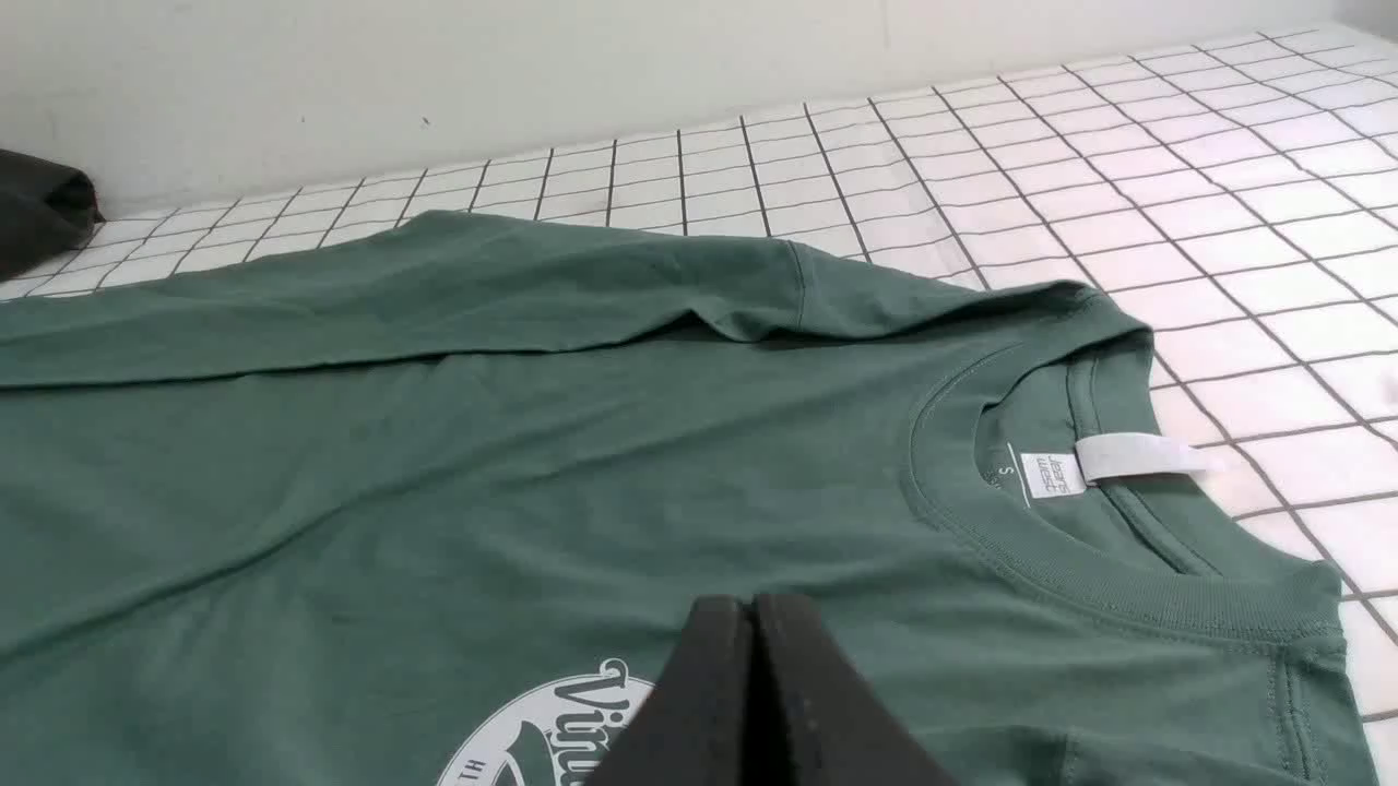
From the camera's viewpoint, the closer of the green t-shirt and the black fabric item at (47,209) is the green t-shirt.
